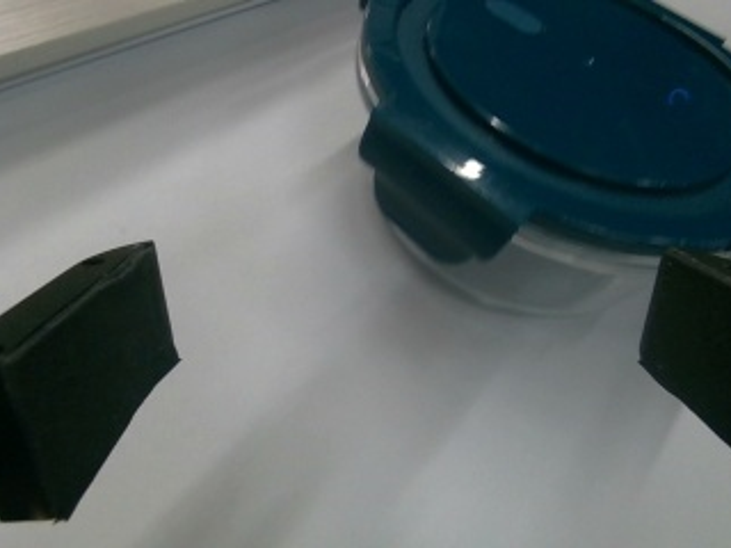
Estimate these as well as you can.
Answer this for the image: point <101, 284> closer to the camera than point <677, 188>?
yes
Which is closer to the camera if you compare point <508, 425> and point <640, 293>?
That would be point <508, 425>.
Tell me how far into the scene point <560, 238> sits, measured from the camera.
0.127m or so.
